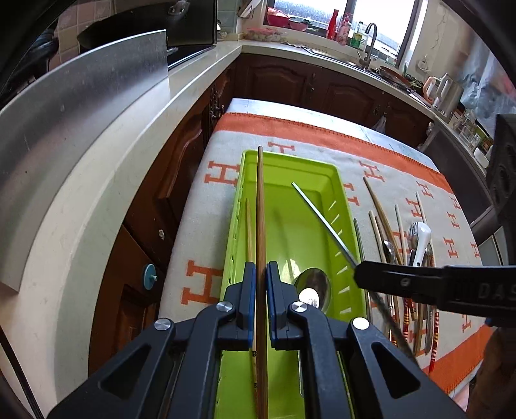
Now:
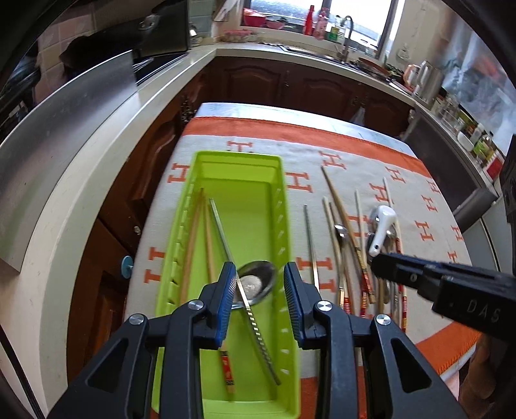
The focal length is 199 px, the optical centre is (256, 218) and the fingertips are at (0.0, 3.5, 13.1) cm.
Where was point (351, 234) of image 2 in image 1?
[397, 251]
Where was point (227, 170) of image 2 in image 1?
[275, 174]
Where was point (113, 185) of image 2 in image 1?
[143, 181]
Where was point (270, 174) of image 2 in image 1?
[322, 183]
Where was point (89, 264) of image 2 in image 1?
[110, 277]
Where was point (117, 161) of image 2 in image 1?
[149, 154]
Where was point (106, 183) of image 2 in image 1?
[136, 179]
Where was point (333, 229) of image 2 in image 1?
[381, 245]
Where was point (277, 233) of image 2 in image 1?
[337, 249]
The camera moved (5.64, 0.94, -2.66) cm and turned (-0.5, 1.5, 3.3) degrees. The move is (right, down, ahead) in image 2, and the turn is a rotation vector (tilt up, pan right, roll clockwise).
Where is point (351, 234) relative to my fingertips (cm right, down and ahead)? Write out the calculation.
Same point in image 1: (397, 251)
Lens distortion: too large to triangulate
Depth ≈ 25.2 cm
Right of the camera ≈ 13.1 cm
Down from the camera ≈ 2.2 cm
From the fingertips = (right, down, depth) − fingertips = (13.1, 2.2, 25.2) − (0.0, 3.5, 13.1) = (13.1, -1.3, 12.1) cm
If I closed now, would that point be between the fingertips? no
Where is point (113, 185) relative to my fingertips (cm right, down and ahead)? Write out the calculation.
Same point in image 1: (143, 181)
Lens distortion: too large to triangulate
Depth ≈ 21.4 cm
Right of the camera ≈ -19.4 cm
Down from the camera ≈ -4.5 cm
From the fingertips = (right, down, depth) − fingertips = (-19.4, -4.5, 21.4) − (0.0, 3.5, 13.1) = (-19.4, -8.0, 8.3) cm
If I closed now, would that point be between the fingertips? no
